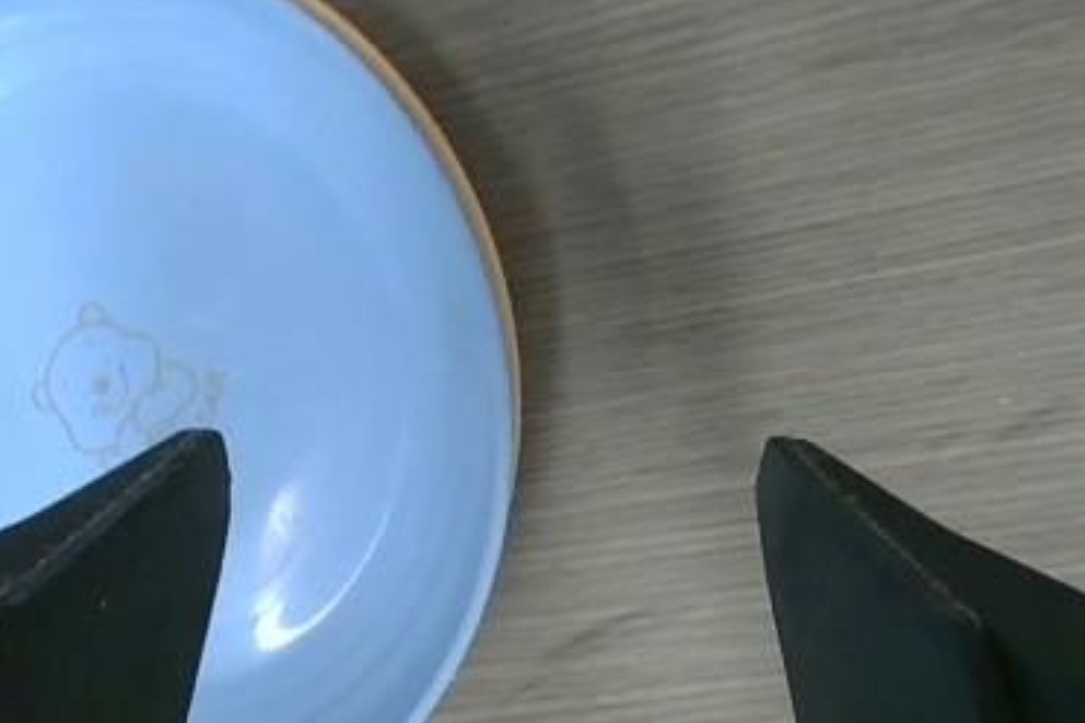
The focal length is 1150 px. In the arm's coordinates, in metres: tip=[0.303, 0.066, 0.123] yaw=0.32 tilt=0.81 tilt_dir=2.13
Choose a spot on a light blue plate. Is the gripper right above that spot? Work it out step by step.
Light blue plate: pixel (83, 194)
Where the gripper would land: (612, 363)
Gap right in the image: about -0.120 m
Gap up in the image: about 0.036 m
Image right, in the arm's axes = (cos(yaw), sin(yaw)) = (cos(0.32), sin(0.32)) = (0.949, 0.315)
Image up, in the arm's axes = (-sin(yaw), cos(yaw)) = (-0.315, 0.949)
Move = gap right * image right + gap up * image up = -0.120 * (0.949, 0.315) + 0.036 * (-0.315, 0.949) = (-0.125, -0.004) m
New position = tip + move = (0.303, 0.066) + (-0.125, -0.004) = (0.178, 0.062) m
Length of the move = sqrt((-0.125)^2 + (-0.004)^2) = 0.125 m
Lined up (within 0.02 m)? 0.125 >= 0.02, so no
